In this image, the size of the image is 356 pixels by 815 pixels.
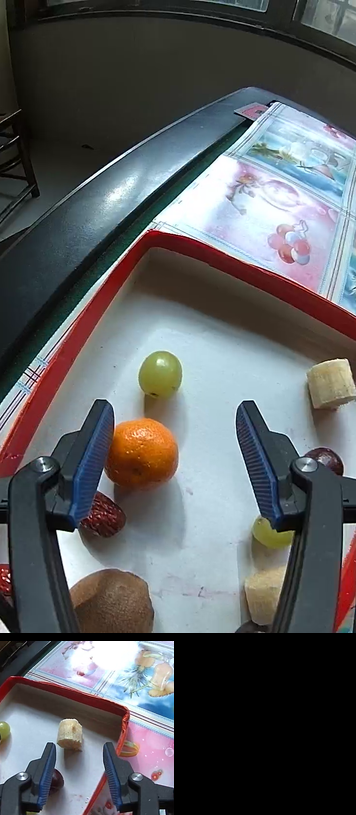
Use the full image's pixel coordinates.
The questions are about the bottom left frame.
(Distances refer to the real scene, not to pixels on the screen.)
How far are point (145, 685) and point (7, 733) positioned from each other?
198 mm

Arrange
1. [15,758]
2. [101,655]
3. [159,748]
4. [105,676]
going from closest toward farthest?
[159,748], [15,758], [105,676], [101,655]

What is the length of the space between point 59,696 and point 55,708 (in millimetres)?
17

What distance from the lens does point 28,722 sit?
0.208 meters

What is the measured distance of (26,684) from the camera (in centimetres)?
22.1

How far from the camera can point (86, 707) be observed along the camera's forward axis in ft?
0.613

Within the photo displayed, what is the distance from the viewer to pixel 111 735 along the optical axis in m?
0.171

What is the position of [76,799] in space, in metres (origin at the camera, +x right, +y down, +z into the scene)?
(-0.009, 0.073, 0.148)

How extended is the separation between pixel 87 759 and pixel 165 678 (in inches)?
5.93

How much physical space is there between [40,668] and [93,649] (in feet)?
0.339

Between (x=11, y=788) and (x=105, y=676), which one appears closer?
(x=11, y=788)

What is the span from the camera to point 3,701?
0.757 feet

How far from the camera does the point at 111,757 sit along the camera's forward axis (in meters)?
0.103

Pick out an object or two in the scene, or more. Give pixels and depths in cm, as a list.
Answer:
- green grape (3, 729): 19.2 cm
- red-rimmed white tray (70, 690): 17.8 cm
- dark plum (57, 781): 14.2 cm

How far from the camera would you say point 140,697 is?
18.9 cm

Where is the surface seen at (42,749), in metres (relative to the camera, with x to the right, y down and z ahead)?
(-0.053, 0.027, 0.183)

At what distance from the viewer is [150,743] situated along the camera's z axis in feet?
0.524

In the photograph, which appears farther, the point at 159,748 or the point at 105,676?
the point at 105,676
